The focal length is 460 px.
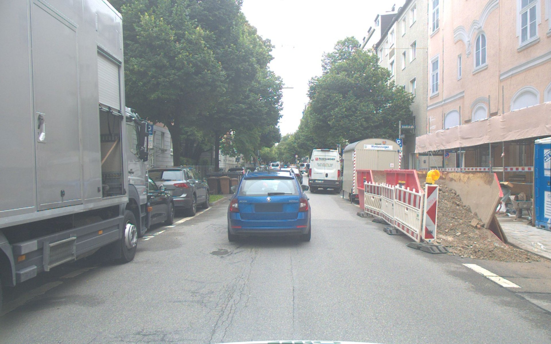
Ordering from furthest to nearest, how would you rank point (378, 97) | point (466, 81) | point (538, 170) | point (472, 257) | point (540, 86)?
point (378, 97) > point (466, 81) > point (540, 86) > point (538, 170) > point (472, 257)

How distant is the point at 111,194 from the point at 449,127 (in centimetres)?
1871

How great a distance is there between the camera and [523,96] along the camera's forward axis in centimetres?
1680

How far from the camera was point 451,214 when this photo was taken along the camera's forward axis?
10803mm

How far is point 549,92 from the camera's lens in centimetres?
1507

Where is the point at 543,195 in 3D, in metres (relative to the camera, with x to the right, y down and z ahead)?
(6.87, 0.66, 12.11)

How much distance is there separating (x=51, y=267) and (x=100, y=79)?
2751 mm

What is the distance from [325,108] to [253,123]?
9.01 meters

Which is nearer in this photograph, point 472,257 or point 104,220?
point 104,220

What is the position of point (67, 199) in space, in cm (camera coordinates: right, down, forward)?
(-241, 33, 527)

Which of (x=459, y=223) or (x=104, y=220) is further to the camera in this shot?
(x=459, y=223)

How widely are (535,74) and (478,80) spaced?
4806 millimetres

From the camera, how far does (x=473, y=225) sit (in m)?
10.5

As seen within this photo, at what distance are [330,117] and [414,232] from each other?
24582mm

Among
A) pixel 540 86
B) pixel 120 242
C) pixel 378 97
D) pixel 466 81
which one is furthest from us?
pixel 378 97

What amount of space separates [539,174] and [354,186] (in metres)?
9.63

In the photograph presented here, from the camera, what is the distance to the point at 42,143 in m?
4.71

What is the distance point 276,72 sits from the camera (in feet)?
107

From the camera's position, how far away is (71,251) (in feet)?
17.6

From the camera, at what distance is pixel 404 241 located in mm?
9994

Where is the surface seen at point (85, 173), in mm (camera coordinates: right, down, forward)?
(-2407, 52, 5734)

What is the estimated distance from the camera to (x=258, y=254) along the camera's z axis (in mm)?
8232

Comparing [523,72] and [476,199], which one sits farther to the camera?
[523,72]
